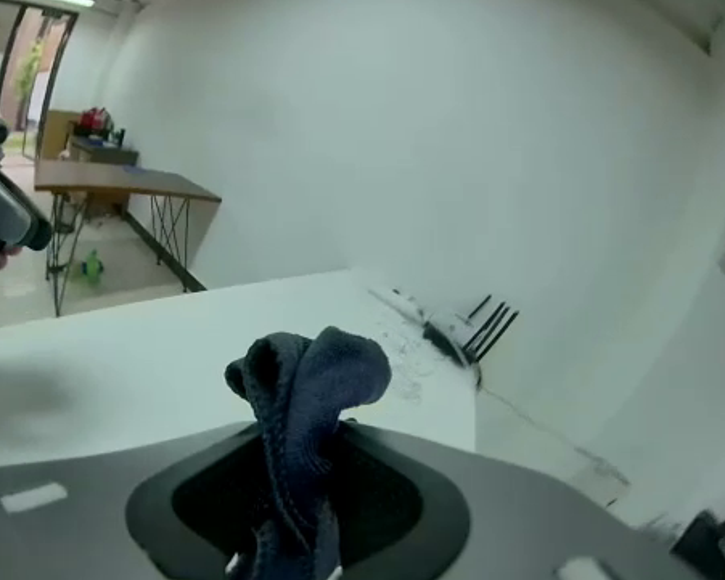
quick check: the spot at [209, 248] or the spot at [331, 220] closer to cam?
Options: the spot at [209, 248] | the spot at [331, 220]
the spot at [331, 220]
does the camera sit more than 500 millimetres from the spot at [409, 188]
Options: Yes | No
Yes
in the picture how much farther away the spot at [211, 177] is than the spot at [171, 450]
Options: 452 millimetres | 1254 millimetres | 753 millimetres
1254 millimetres
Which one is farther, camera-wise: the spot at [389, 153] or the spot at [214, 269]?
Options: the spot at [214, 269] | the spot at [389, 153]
the spot at [214, 269]
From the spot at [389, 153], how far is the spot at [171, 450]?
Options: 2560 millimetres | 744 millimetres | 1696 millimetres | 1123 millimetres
1123 millimetres
